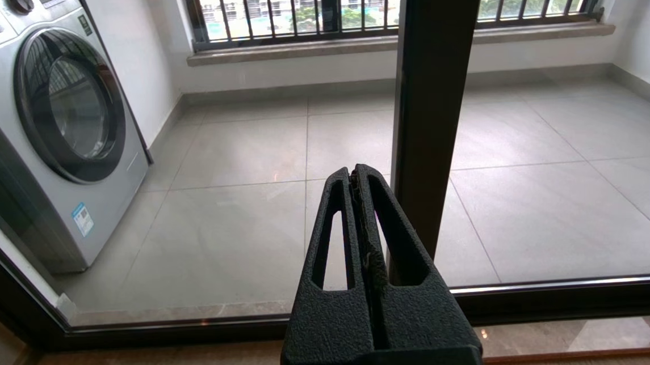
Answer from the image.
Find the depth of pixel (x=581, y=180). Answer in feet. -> 4.6 feet
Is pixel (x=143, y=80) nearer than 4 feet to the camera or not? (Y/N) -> N
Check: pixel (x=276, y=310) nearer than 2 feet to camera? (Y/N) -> N
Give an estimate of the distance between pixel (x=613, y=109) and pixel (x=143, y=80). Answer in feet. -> 7.3 feet
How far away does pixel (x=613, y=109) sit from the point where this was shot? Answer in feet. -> 5.8 feet
